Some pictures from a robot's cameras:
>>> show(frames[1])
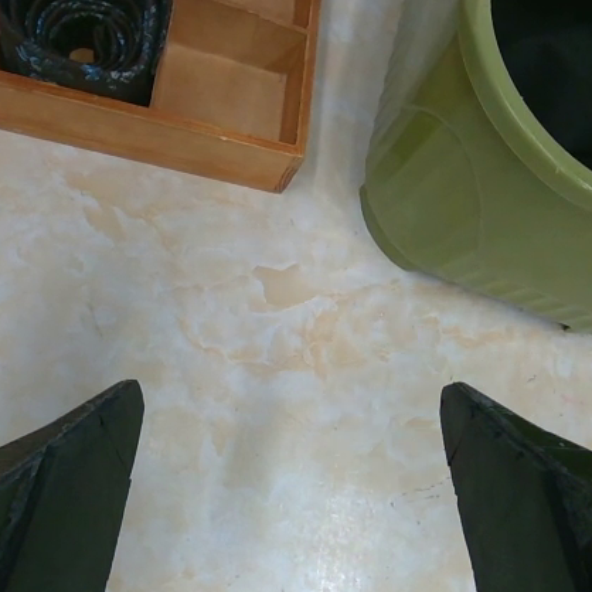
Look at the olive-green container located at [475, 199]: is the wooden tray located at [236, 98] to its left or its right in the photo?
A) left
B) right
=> A)
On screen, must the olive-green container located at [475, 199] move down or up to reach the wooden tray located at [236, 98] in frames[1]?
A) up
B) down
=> A)
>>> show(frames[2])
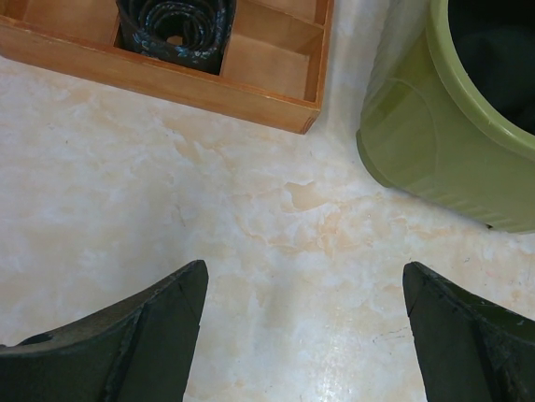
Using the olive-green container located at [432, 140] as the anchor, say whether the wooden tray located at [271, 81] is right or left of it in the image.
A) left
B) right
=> A)
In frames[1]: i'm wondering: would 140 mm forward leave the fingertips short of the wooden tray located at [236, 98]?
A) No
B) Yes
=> B)
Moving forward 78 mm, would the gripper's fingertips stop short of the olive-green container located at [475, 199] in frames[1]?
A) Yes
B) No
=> A)
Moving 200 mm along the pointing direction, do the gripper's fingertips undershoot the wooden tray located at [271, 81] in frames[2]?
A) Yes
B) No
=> A)
